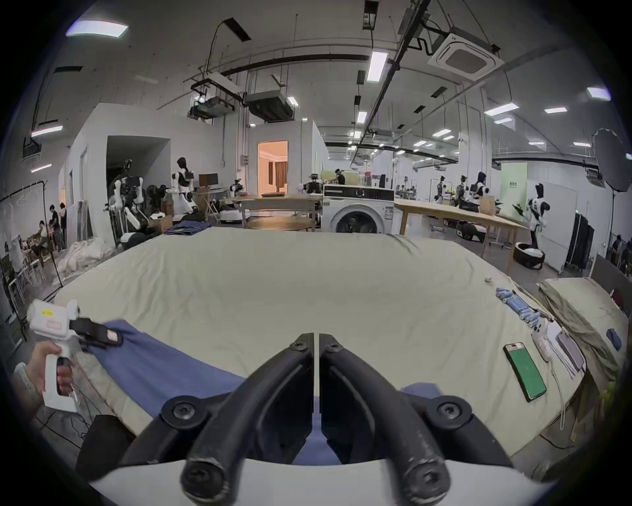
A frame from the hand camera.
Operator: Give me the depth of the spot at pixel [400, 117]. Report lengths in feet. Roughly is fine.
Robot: 23
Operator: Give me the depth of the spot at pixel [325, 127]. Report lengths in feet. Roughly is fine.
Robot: 26
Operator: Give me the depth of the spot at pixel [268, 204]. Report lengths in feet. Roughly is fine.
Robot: 5
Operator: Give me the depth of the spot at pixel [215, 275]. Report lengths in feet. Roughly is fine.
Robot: 2
